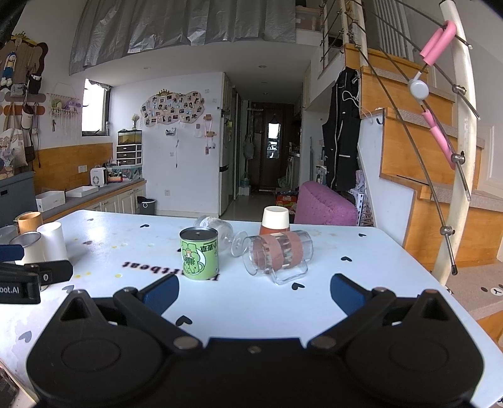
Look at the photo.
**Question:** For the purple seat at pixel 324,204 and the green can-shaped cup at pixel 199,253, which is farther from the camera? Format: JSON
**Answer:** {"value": "purple seat"}

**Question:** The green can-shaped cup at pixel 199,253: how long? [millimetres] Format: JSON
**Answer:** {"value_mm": 101}

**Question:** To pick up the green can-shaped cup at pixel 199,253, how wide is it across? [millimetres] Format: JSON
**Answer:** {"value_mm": 69}

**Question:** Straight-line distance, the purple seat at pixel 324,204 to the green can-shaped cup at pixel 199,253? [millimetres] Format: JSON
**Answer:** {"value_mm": 772}

